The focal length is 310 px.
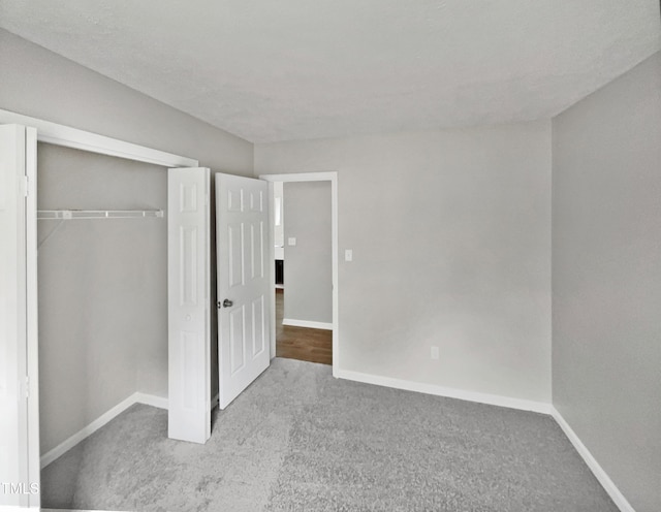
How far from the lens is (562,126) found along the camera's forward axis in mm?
2354

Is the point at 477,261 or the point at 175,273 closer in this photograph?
the point at 175,273

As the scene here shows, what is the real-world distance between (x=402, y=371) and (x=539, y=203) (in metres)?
1.91

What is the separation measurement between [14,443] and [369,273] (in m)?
2.52

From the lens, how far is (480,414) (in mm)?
2600

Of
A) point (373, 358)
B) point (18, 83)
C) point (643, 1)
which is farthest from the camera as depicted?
point (373, 358)

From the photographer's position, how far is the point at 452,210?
110 inches

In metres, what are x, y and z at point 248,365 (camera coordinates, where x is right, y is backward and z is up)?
(-0.79, -2.99, -1.06)

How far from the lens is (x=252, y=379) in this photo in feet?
10.1

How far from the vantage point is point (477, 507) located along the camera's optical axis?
174cm

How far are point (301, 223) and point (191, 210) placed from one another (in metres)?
2.69

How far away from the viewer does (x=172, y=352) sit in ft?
7.52

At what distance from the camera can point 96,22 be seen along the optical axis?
1290mm

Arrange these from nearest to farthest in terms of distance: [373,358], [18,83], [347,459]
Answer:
[18,83] < [347,459] < [373,358]

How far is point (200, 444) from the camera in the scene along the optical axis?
7.28 ft

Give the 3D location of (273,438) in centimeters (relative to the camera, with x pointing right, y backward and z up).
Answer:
(-42, -230, -135)

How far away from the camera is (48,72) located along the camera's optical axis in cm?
151

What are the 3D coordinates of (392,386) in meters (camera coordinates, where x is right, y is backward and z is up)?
(0.61, -3.03, -1.28)

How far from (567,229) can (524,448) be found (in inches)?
63.2

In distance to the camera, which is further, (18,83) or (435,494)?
(435,494)

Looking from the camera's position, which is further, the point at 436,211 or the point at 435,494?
the point at 436,211

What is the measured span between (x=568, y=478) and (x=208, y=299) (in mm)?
2610

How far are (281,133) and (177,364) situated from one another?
2175 millimetres
